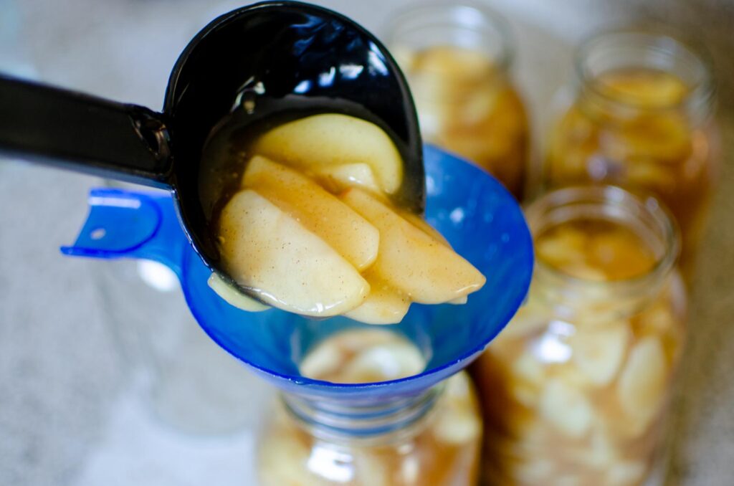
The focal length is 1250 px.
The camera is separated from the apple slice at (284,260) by 428 millimetres.
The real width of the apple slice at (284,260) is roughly 28 millimetres.
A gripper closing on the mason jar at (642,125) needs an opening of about 93 millimetres.
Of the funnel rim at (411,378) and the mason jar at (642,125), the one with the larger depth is the mason jar.
